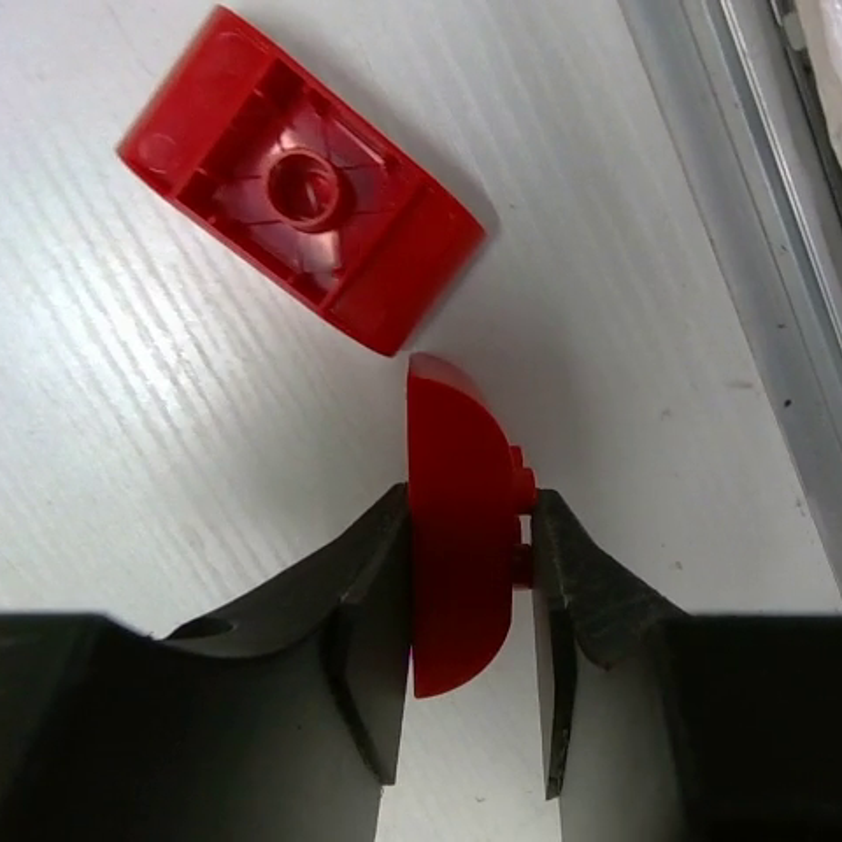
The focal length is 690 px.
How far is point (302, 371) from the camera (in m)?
0.146
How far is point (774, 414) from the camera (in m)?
0.163
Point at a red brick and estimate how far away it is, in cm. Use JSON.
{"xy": [458, 527], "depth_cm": 12.6}
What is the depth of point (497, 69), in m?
0.137
